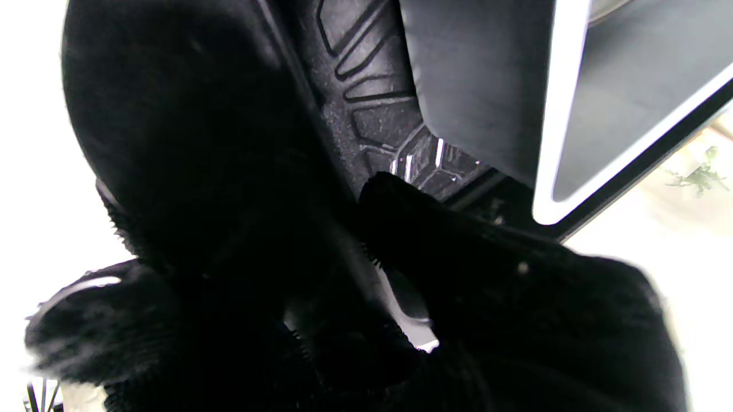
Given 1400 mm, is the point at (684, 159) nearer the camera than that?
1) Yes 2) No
1
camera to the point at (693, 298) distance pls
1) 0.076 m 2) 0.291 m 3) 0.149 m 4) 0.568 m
4
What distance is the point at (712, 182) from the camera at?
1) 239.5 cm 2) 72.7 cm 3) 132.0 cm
2
